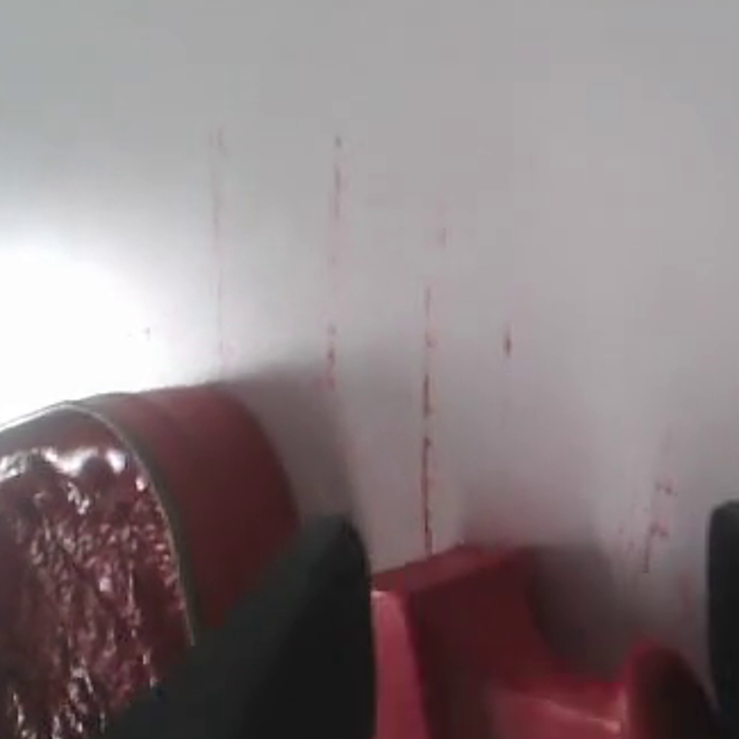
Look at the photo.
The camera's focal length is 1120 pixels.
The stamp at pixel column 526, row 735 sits 0.019m from the gripper's fingertips.
